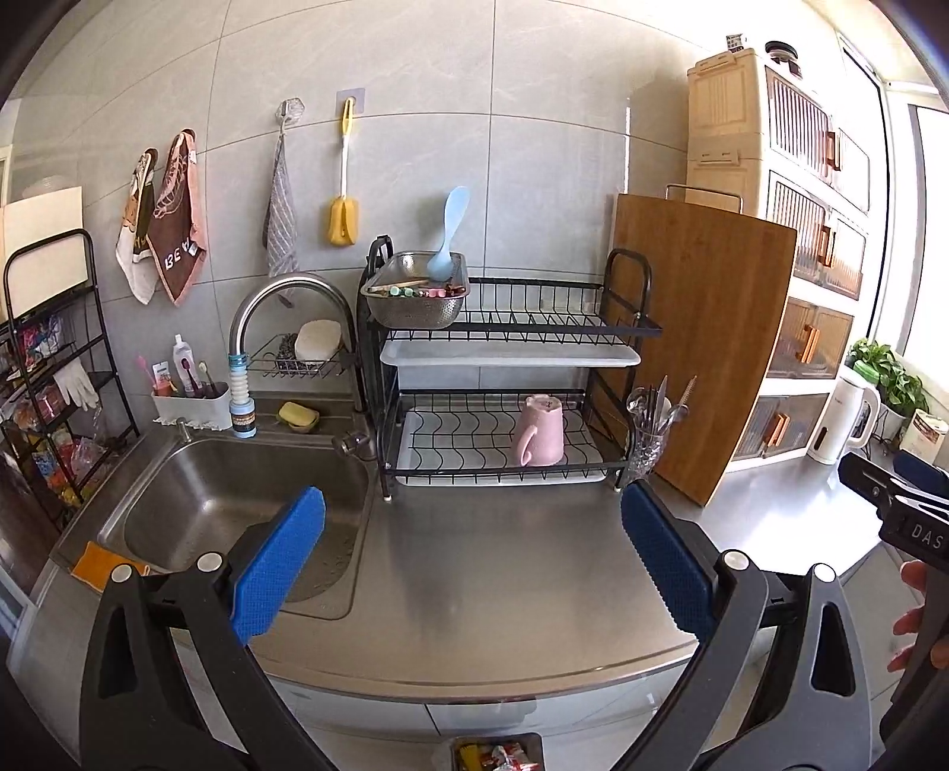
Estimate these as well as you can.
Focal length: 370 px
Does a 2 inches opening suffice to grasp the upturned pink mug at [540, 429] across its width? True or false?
False
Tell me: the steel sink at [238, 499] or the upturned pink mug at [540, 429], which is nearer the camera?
I'd say the upturned pink mug.
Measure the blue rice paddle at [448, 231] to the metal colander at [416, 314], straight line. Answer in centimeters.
Straight line: 26.4 centimeters.
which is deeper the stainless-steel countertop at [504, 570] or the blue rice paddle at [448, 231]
The blue rice paddle is the farther one.
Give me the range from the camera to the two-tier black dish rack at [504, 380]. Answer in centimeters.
About 77.0 centimeters.
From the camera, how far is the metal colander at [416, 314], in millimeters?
Estimated at 382 millimeters.
